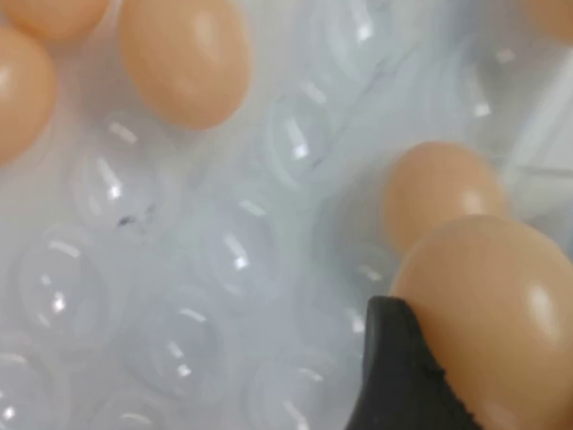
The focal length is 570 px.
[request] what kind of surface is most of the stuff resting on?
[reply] Clear plastic with rounded bumps
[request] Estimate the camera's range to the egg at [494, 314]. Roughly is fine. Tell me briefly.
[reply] Depth: 0.11 m.
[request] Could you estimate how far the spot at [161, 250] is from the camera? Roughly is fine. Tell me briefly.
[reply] About 0.24 m from the camera.
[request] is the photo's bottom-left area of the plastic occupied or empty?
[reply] Empty
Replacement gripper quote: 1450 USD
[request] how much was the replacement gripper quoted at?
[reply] The replacement gripper was quoted at 1450 USD.
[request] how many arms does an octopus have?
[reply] Eight arms
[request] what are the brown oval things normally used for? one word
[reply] Food
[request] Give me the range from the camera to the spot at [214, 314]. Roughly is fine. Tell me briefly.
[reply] I'd say 0.25 m.
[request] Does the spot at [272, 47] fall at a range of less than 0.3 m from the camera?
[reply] yes
